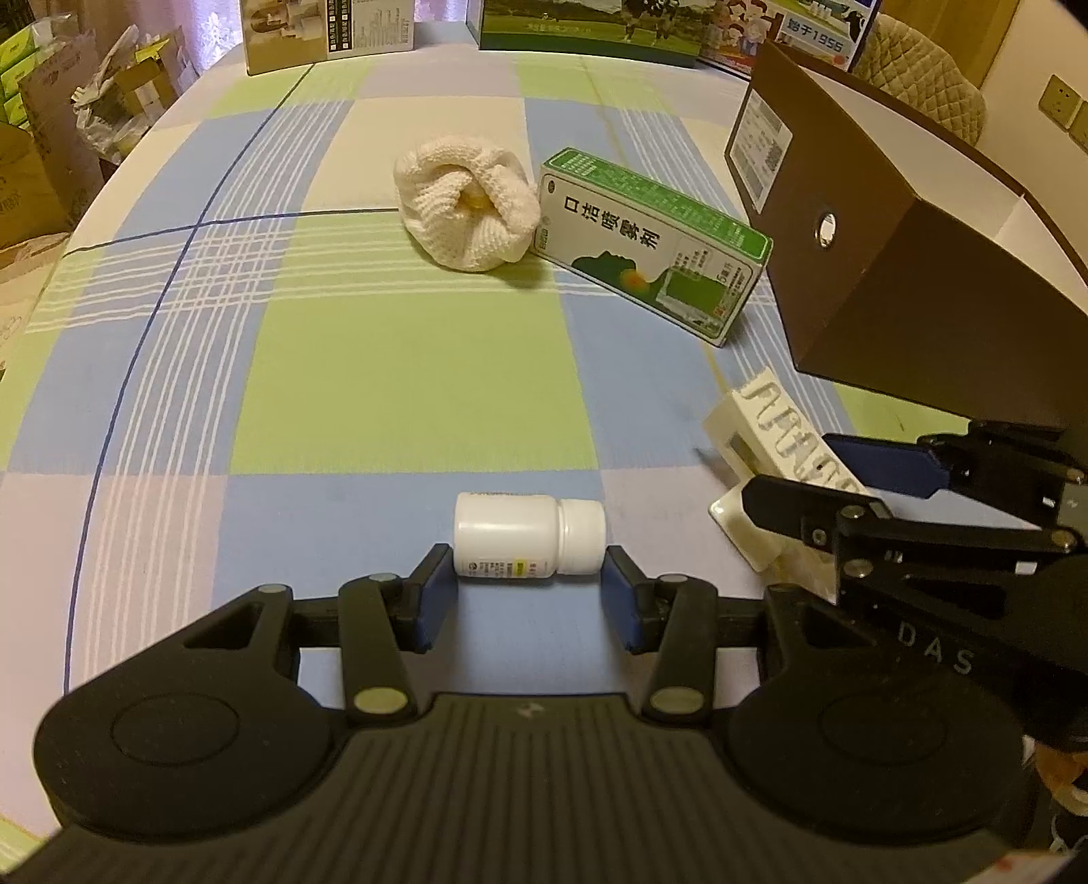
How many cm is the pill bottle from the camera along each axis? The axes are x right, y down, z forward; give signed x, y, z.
(-0.8, 3.0, 14.9)
